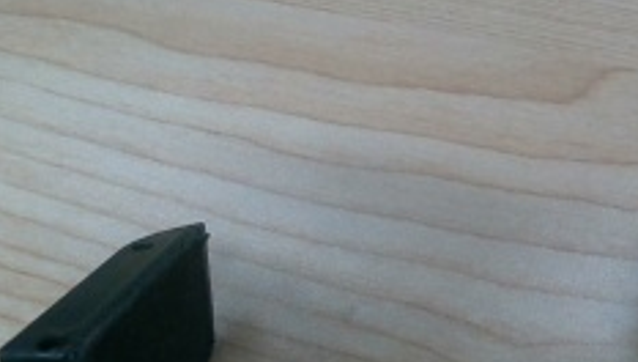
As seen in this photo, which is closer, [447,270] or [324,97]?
[447,270]

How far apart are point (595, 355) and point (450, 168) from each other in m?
0.044

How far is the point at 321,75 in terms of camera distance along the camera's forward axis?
0.134 metres

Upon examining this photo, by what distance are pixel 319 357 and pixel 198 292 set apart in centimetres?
2.6

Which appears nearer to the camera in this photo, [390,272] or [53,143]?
[390,272]

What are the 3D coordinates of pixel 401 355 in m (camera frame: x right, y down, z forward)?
(0.014, 0.030, 0.099)

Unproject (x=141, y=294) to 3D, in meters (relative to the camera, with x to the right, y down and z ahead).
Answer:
(-0.021, 0.014, 0.072)

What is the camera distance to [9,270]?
117 mm

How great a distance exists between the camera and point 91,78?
14.0 cm

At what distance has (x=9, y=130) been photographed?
0.135 meters

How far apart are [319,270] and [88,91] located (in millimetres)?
67

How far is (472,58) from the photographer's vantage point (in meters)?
0.132

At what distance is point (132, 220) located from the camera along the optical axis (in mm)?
120

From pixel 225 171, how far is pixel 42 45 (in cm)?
5.8

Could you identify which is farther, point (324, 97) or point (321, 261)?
point (324, 97)

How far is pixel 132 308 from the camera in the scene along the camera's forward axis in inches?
2.77

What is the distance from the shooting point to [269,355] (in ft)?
0.335

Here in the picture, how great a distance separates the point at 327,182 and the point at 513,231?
3.7 centimetres

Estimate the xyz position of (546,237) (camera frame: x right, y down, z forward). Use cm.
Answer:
(4.3, 1.0, 10.7)

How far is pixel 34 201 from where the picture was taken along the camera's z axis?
0.124 metres
